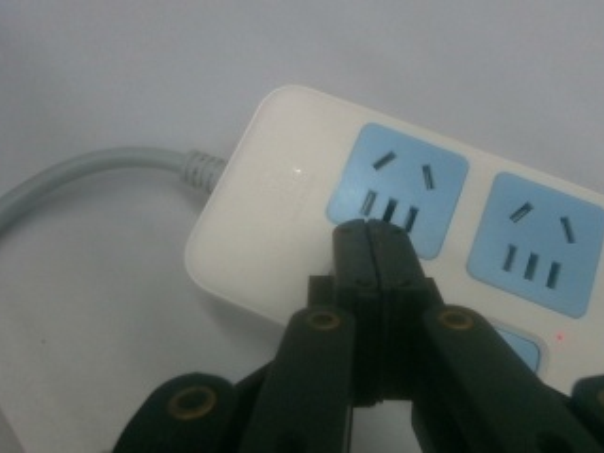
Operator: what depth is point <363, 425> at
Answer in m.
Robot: about 0.122 metres
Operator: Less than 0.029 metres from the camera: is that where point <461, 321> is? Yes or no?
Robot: no
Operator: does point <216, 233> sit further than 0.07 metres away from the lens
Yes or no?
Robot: yes
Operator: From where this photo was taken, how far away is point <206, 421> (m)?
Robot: about 0.054 metres
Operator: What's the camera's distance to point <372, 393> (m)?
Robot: about 0.078 metres
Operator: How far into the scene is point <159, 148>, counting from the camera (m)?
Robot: about 0.145 metres
